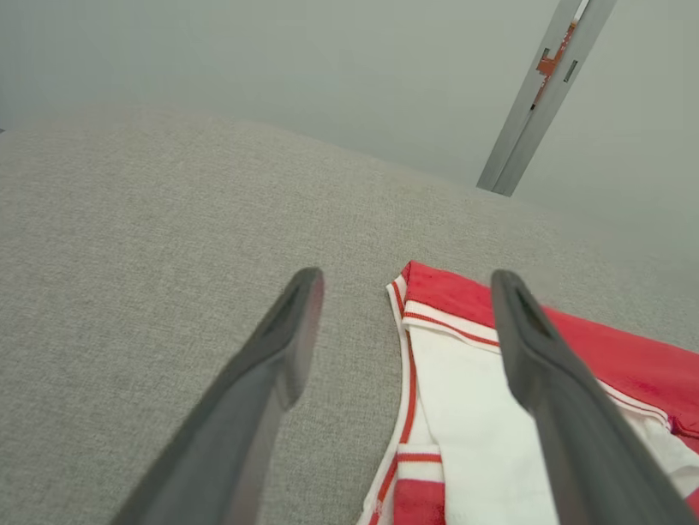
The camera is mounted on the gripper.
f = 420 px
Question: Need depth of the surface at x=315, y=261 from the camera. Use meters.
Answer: 0.288 m

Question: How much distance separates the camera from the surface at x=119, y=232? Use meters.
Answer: 0.276 m

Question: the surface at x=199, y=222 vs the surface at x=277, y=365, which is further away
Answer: the surface at x=199, y=222

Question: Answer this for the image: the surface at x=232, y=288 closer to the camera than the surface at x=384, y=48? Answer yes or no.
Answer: yes

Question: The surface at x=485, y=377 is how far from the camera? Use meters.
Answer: 0.229 m

